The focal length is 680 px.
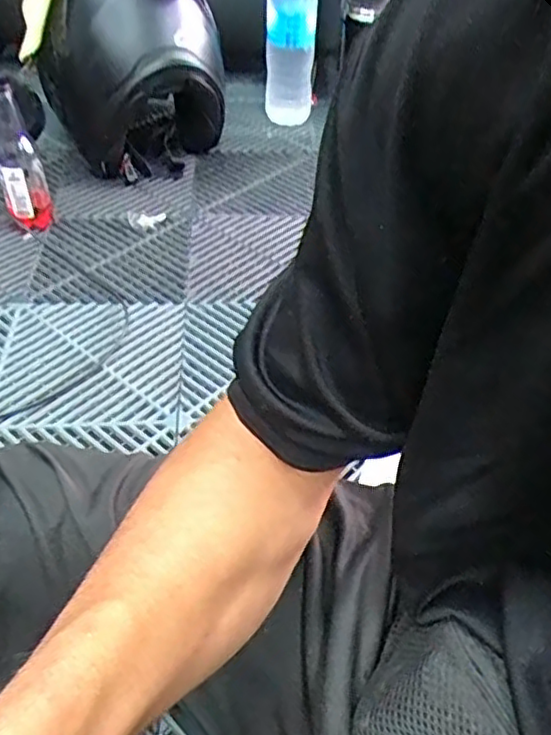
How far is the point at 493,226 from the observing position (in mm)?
237

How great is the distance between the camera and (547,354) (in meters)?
0.237

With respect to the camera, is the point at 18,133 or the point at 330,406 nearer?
the point at 330,406

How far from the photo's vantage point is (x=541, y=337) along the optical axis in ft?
0.779

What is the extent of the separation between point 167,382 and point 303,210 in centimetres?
37.9

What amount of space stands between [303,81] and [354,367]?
968 millimetres

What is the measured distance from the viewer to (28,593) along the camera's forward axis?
0.444m

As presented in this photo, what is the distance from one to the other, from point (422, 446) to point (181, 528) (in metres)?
0.114

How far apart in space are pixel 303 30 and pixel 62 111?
399 millimetres

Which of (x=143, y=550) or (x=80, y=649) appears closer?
(x=80, y=649)

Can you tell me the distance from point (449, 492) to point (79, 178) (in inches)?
36.00

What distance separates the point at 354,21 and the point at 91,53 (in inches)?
14.48

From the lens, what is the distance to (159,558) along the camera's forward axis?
11.67 inches

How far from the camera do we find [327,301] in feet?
1.001

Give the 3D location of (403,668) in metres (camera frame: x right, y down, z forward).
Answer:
(0.065, 0.154, 0.339)

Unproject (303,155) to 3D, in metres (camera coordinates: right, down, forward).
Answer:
(0.046, -0.341, 1.125)

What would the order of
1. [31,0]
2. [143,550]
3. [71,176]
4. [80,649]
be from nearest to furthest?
[80,649], [143,550], [31,0], [71,176]

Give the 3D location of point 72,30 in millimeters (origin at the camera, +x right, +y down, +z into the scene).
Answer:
(-265, -440, 932)

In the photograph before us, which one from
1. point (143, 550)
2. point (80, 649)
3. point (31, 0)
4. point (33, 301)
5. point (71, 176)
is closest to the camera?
point (80, 649)

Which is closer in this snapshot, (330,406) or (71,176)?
(330,406)

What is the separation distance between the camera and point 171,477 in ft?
1.110

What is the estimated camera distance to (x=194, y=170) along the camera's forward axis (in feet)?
3.466

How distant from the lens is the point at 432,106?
0.831ft
